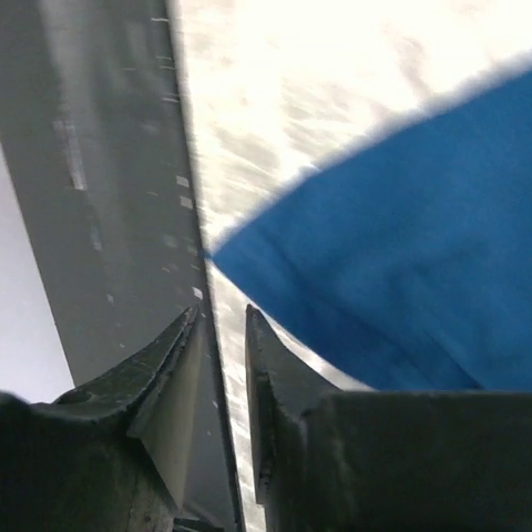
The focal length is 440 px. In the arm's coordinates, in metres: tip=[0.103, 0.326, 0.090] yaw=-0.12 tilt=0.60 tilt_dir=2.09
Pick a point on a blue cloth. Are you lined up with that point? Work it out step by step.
Blue cloth: at (421, 261)
Spot straight below the gripper: (286, 244)
Offset right in the image ≈ 0.062 m
Offset up in the image ≈ 0.002 m
Image right, in the arm's axes = (cos(yaw), sin(yaw)) = (cos(-0.12), sin(-0.12)) = (0.993, -0.120)
Image up, in the arm's axes = (-sin(yaw), cos(yaw)) = (0.120, 0.993)
Move = offset right × image right + offset up × image up = 0.062 × (0.993, -0.120) + 0.002 × (0.120, 0.993) = (0.062, -0.005) m
Goal = tip + move = (0.103, 0.326) + (0.062, -0.005) = (0.165, 0.321) m
Length of the move = √(0.062² + (-0.005)²) = 0.062 m
Lined up (within 0.02 m)? 0.062 ≥ 0.02, so no
